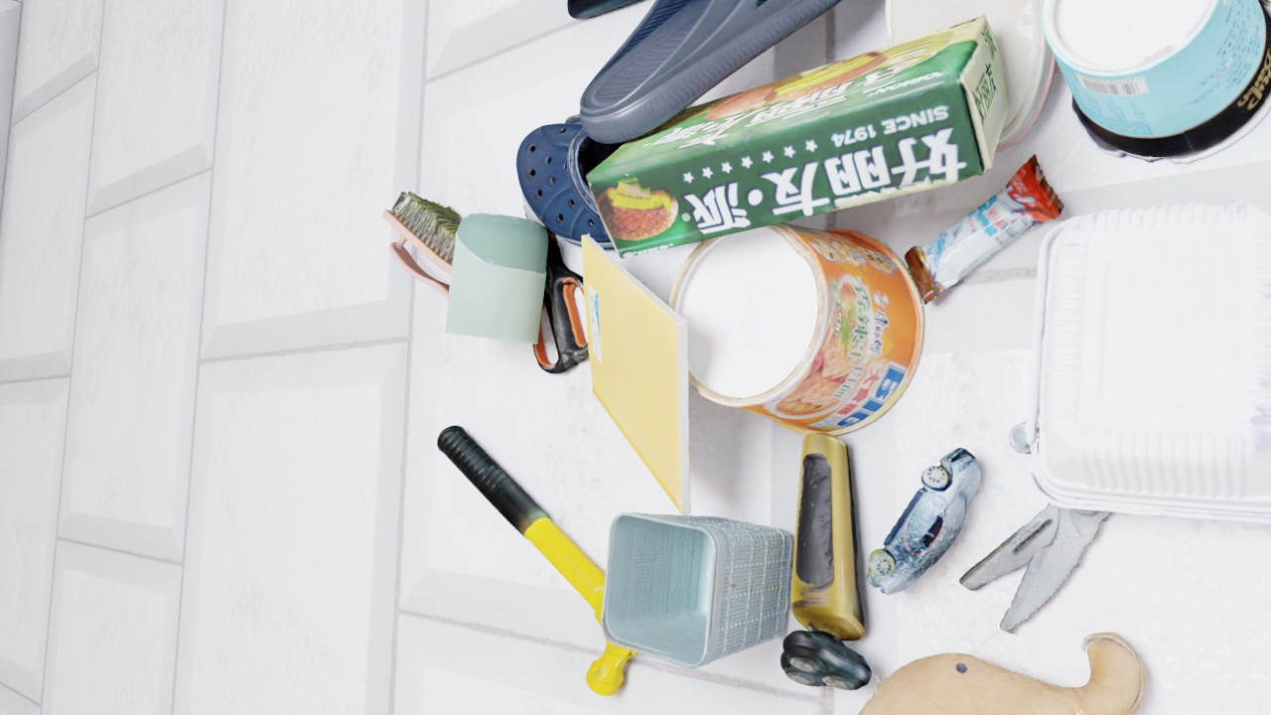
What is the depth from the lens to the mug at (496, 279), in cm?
81.4
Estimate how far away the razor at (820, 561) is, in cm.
61.0
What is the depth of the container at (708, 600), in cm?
63.8
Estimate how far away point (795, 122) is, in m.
0.534
